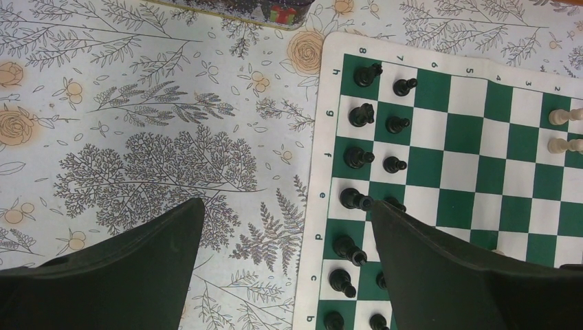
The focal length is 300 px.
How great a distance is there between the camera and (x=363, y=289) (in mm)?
272

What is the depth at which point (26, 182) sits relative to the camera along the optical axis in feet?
0.725

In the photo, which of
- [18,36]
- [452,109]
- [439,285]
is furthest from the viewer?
[452,109]

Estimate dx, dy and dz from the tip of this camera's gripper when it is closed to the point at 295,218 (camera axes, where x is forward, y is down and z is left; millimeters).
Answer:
(110, 25, -4)

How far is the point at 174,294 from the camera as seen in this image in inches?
4.34

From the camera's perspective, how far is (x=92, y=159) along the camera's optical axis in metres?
0.229

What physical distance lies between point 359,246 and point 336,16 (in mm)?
208

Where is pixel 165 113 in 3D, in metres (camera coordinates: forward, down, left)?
(0.238, -0.045, 0.103)

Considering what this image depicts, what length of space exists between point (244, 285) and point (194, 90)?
0.169m

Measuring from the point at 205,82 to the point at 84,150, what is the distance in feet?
0.355

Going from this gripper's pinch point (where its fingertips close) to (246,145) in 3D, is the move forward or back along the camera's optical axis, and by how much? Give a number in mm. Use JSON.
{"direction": "forward", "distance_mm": 101}

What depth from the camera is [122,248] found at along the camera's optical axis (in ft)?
0.273

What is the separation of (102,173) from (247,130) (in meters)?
0.119

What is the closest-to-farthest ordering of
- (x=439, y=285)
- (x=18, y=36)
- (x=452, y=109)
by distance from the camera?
(x=439, y=285) → (x=18, y=36) → (x=452, y=109)

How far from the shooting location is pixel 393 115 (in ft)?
0.898

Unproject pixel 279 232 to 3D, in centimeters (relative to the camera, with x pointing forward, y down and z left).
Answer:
(25.7, 5.6, 1.2)

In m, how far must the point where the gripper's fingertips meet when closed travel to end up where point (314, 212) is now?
0.117

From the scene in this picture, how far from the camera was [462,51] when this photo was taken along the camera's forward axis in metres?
0.287

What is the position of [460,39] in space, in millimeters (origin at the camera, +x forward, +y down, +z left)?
(286, -126, -164)

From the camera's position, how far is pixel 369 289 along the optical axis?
0.896ft

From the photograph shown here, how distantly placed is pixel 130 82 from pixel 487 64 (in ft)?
1.082

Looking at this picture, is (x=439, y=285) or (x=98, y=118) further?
(x=98, y=118)

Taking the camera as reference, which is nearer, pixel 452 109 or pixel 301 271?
pixel 301 271

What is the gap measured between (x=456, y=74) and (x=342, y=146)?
0.136 meters

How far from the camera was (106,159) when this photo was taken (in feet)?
0.757

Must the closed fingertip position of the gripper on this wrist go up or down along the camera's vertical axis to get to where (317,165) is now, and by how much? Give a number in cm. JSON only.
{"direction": "up", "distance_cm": 2.1}

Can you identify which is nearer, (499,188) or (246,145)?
(246,145)
